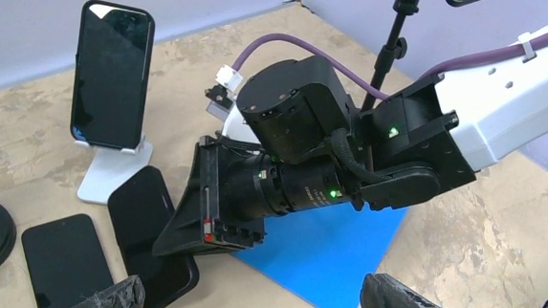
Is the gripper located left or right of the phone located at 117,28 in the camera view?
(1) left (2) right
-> (2) right
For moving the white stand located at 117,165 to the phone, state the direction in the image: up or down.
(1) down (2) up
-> (2) up
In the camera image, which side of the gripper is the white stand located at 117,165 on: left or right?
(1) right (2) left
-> (2) left
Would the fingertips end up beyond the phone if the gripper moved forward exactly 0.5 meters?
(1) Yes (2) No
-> (1) Yes
